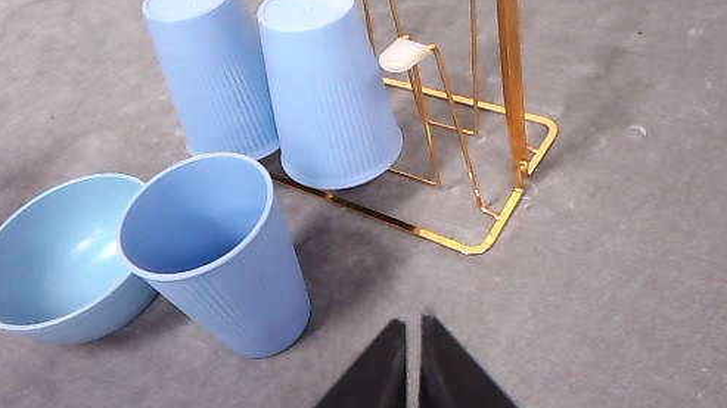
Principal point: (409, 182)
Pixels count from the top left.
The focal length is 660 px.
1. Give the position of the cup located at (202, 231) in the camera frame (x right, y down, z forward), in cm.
-11.9, 2.9, 38.4
